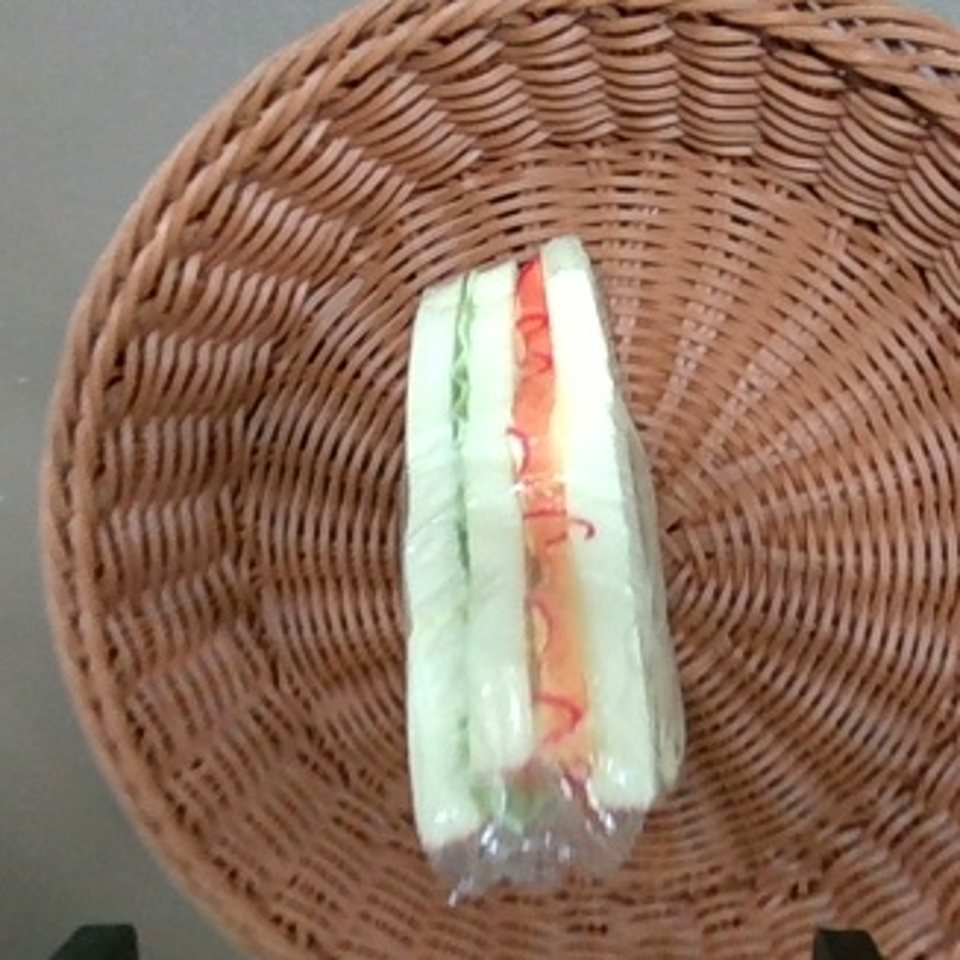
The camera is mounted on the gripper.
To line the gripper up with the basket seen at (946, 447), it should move 12 centimetres to the right and 6 centimetres up.
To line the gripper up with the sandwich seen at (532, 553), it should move 1 centimetre to the right and 5 centimetres up.
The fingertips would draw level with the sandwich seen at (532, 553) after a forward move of 8 centimetres.
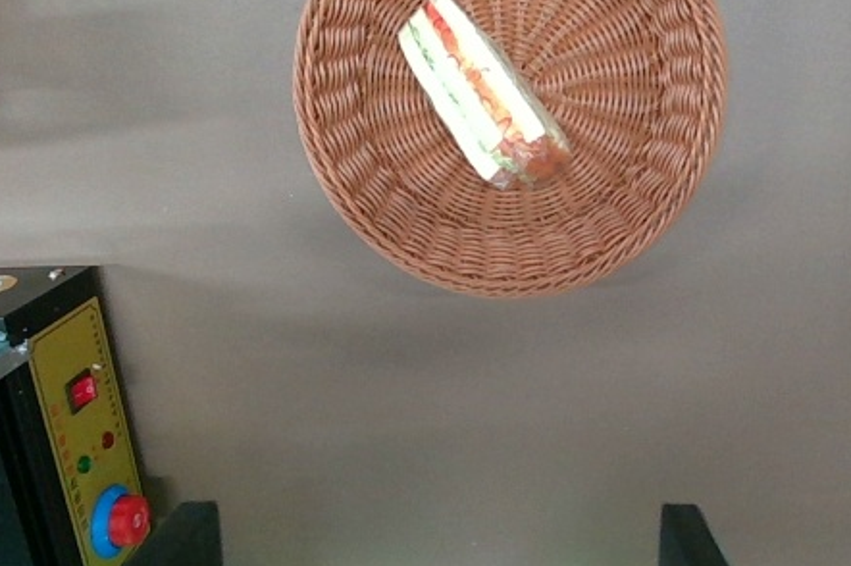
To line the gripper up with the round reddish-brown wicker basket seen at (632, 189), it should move 11 centimetres to the right and 5 centimetres up.
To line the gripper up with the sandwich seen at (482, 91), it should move 0 centimetres to the right and 11 centimetres up.
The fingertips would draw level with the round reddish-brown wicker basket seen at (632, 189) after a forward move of 40 centimetres.
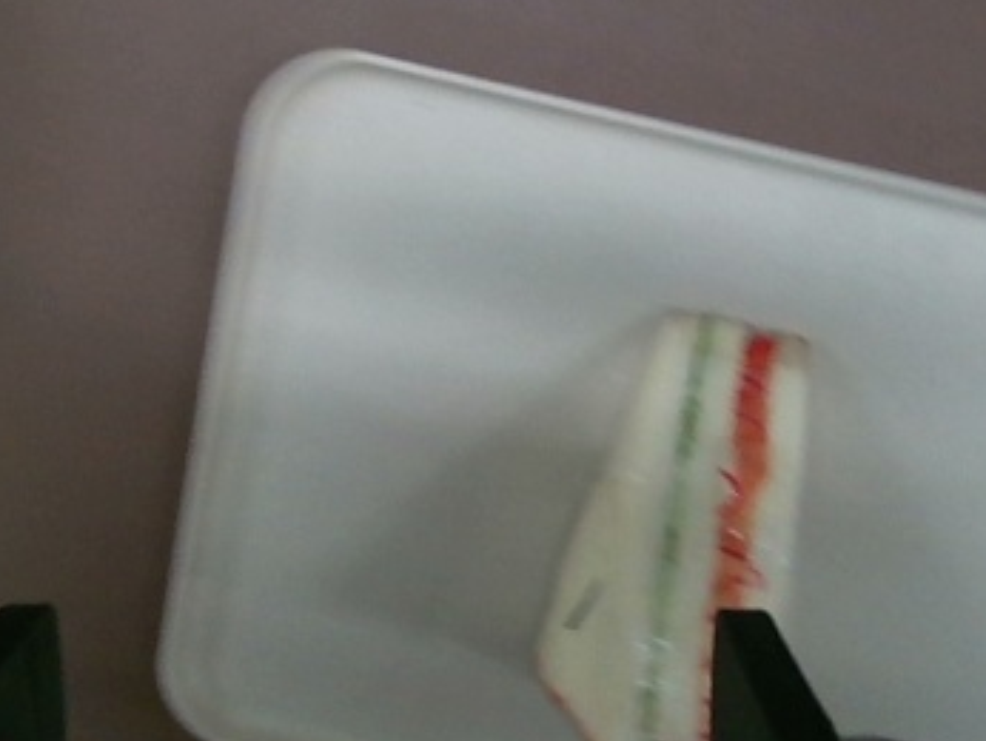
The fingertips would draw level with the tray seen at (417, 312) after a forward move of 22 centimetres.
